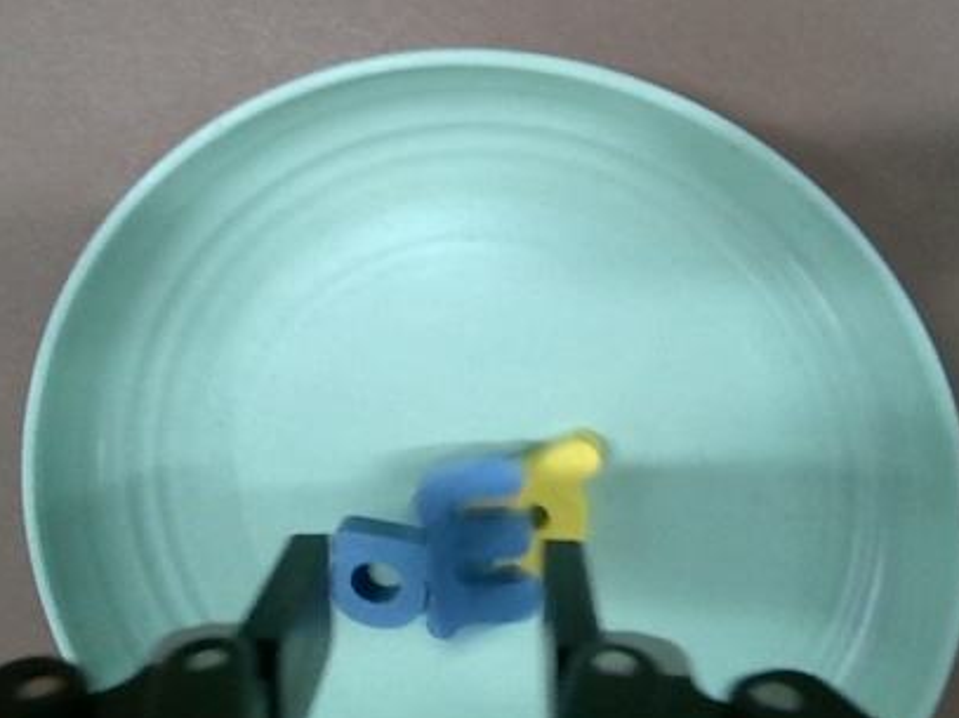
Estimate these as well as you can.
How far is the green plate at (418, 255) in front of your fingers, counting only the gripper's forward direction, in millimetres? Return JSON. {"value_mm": 44}
